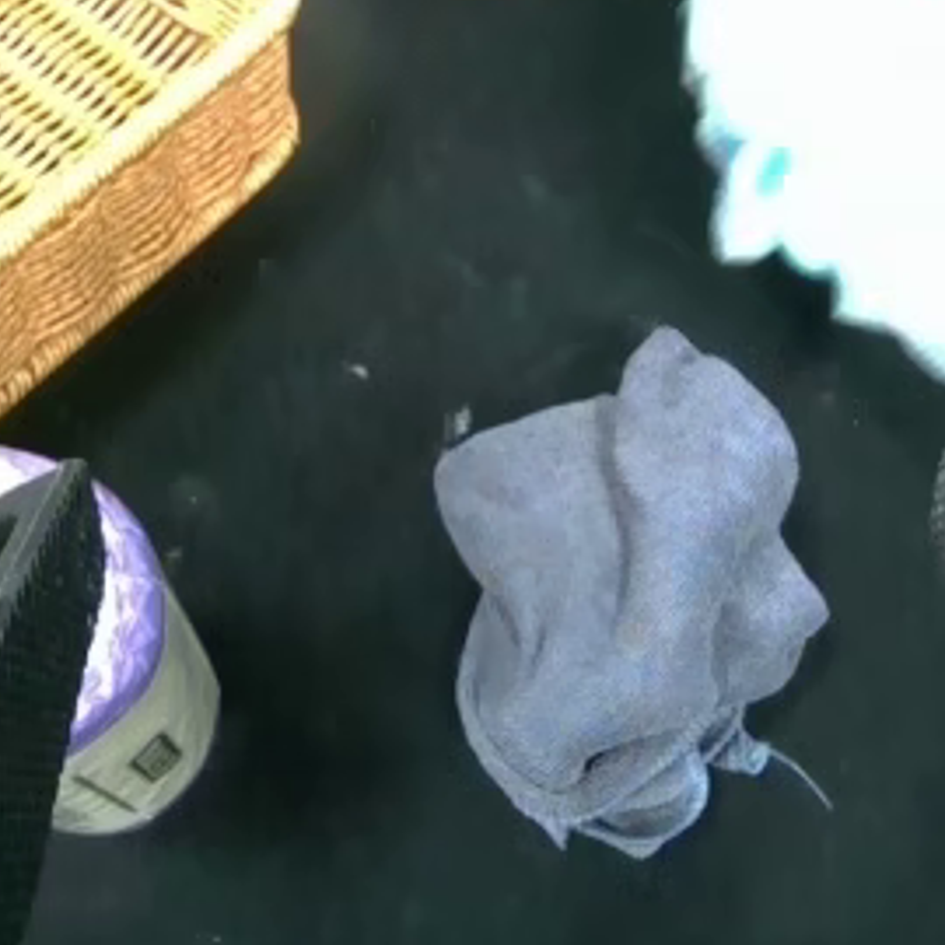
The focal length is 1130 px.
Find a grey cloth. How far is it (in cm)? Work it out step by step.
Location: (614, 502)
Edge pixels: (594, 399), (675, 833)
Apparent size = sqrt((675 - 594)^2 + (833 - 399)^2) = 441 px
True size ≈ 11.7 cm
Distance from the camera = focal length * true size / apparent size = 1130 * 11.7 / 441 = 30.0 cm
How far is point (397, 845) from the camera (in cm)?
29.9
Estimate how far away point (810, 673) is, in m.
0.326
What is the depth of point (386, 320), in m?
0.353
